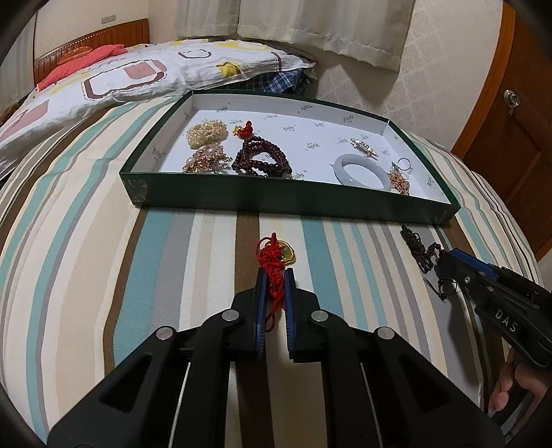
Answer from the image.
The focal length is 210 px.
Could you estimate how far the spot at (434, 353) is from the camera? 0.106m
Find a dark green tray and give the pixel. (242, 198)
